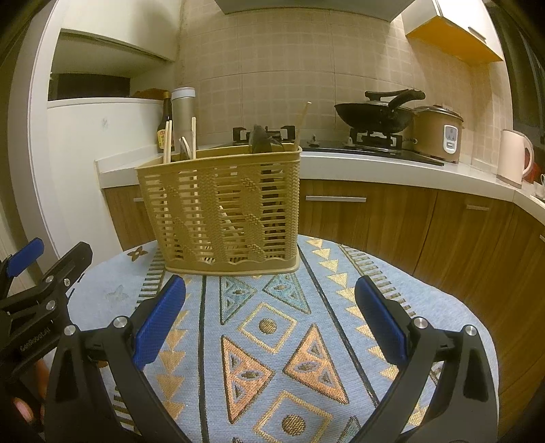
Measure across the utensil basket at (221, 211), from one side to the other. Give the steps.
Actual size ≈ 16.4 cm
Edges: (216, 275), (219, 148)
Size in the image = √((219 - 216)² + (275 - 148)²) = 127 px
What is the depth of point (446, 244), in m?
0.490
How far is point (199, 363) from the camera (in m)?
0.147
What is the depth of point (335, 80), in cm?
80.5
